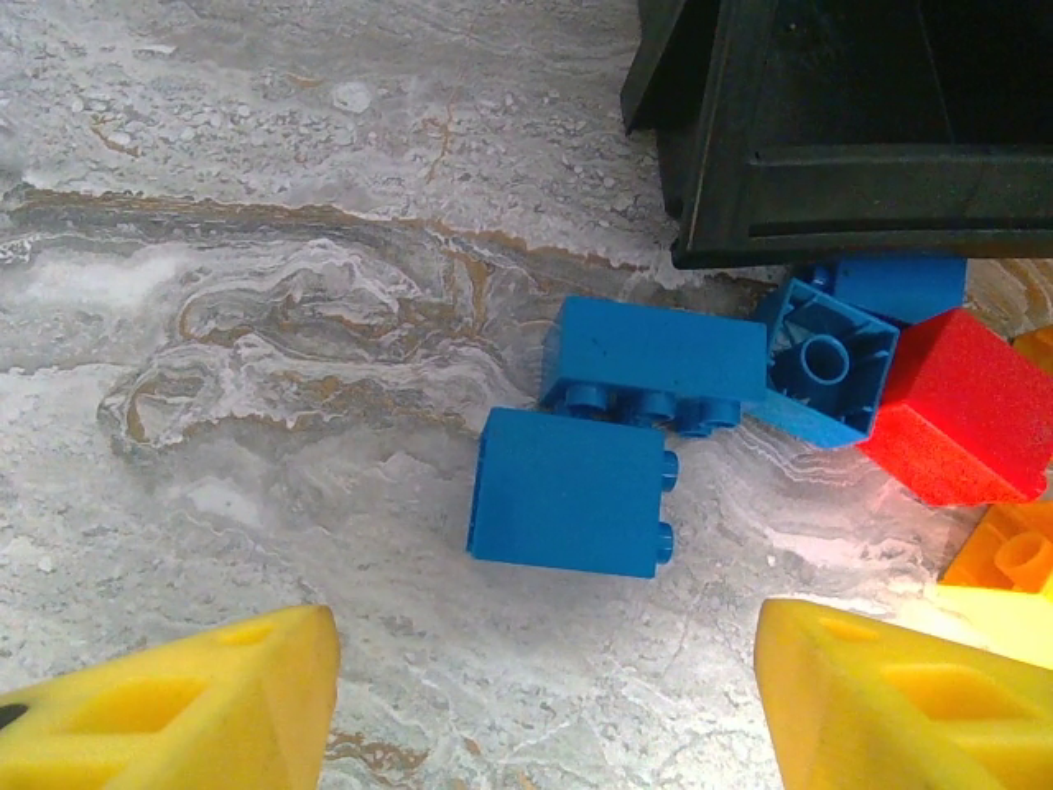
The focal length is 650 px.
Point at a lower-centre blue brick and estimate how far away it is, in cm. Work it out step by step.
Pixel: (568, 489)
Edges: (476, 482), (660, 503)
Size in pixels = sqrt((660 - 476)**2 + (503 - 482)**2) = 185 px
Real size ~ 3.9 cm
Distance = focal length * real size / size in pixels = 650 * 3.9 / 185 = 13.7 cm
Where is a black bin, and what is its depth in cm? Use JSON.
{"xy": [828, 127], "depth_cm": 20.0}
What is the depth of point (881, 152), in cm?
14.9
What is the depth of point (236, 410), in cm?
15.9
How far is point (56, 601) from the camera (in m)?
0.145
